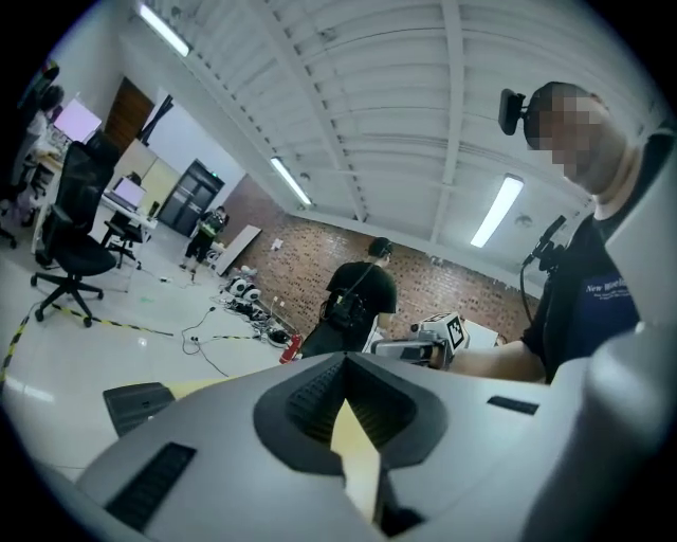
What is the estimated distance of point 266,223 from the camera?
4.49m

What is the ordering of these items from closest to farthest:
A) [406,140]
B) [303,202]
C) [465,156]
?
[465,156]
[406,140]
[303,202]

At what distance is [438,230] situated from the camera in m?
2.33

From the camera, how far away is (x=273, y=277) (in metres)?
3.66

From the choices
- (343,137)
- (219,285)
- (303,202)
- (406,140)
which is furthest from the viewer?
(303,202)

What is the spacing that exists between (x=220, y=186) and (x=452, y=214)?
8763mm

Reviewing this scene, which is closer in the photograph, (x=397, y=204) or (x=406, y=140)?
(x=406, y=140)

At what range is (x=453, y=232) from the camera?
238.5 cm

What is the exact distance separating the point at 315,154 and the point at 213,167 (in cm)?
640.9

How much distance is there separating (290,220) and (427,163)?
3561 millimetres

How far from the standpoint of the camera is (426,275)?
8.122 feet

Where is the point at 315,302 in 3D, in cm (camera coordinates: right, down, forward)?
(-49.2, 55.9, 308.5)

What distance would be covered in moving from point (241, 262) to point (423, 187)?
4.77 meters

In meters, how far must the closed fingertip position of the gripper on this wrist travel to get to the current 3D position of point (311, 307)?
3.08

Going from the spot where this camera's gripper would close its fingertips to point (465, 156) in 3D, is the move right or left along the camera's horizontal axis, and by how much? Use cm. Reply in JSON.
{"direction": "right", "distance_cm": 131.4}

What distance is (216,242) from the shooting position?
11.209 feet

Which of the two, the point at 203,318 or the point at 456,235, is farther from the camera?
the point at 456,235

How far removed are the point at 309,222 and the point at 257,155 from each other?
1.96m

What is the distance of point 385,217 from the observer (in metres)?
3.10

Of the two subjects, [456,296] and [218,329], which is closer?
[218,329]

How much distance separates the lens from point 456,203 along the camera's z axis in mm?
1854

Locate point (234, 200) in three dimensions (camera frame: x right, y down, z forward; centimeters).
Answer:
(-470.2, -323.2, 597.2)

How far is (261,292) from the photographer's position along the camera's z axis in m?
3.63

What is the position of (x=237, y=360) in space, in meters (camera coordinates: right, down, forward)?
(-1.037, 0.872, 1.334)

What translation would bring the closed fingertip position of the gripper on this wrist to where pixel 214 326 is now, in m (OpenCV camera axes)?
(-1.545, 0.589, 1.492)

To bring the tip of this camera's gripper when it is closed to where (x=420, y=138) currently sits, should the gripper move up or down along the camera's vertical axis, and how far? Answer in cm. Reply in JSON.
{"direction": "up", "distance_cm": 153.3}

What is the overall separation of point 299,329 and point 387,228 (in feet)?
8.87
